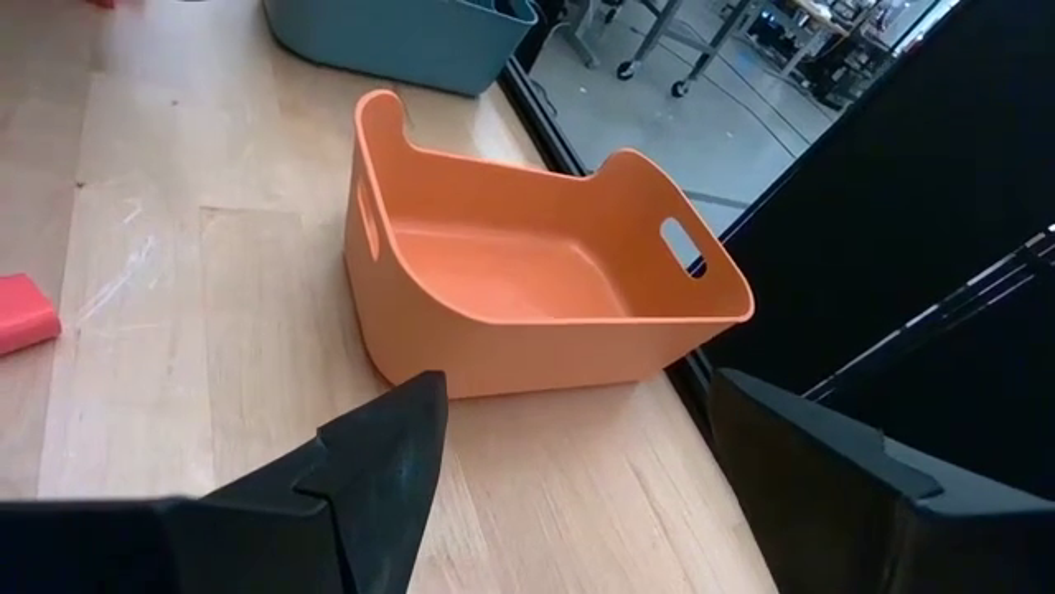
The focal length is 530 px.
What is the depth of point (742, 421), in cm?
9.1
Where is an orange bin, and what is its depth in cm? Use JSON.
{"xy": [525, 291], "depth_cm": 32.5}
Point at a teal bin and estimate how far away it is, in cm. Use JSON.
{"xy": [437, 43], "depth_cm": 40.3}
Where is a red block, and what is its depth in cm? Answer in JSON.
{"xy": [30, 324], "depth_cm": 18.0}
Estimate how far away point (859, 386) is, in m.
1.124
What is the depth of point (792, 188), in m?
1.329
